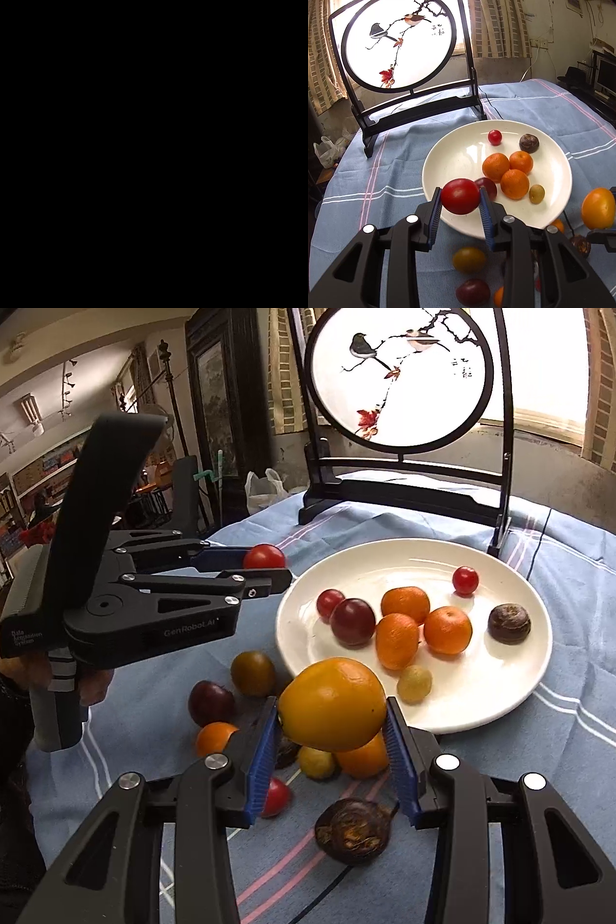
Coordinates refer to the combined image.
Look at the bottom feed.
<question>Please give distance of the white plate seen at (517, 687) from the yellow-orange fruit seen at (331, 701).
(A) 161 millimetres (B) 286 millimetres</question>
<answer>A</answer>
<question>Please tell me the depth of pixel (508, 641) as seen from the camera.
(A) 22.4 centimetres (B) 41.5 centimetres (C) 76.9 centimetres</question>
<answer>A</answer>
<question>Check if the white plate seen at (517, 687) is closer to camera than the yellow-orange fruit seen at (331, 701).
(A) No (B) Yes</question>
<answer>A</answer>
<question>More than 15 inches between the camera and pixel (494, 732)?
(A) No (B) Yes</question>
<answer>A</answer>
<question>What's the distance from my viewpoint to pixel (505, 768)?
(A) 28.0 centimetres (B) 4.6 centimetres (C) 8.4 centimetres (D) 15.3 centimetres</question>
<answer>D</answer>
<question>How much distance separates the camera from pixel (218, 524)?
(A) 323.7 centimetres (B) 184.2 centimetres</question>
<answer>B</answer>
